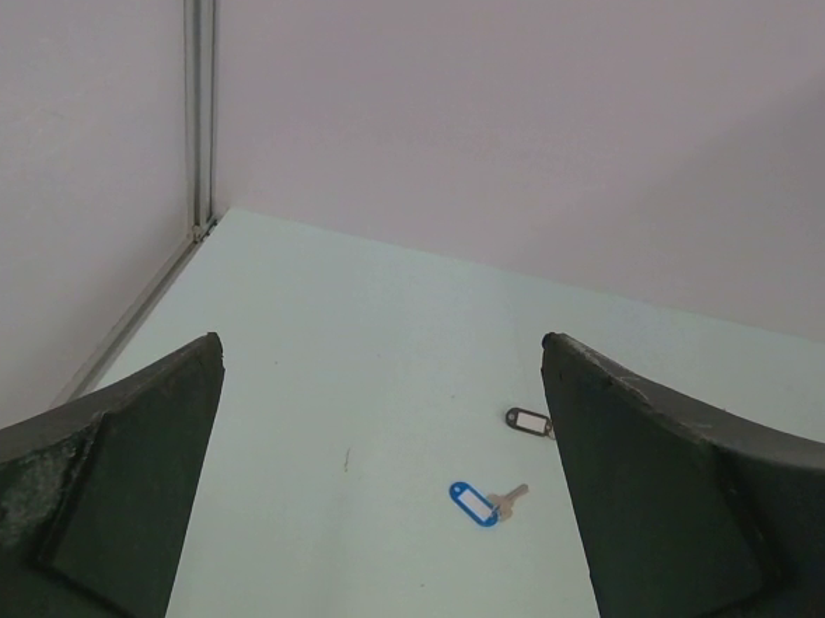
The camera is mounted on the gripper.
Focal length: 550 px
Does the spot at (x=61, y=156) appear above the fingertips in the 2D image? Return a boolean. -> True
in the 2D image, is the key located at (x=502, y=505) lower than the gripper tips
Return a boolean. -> True
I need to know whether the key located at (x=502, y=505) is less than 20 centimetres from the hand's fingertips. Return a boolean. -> False
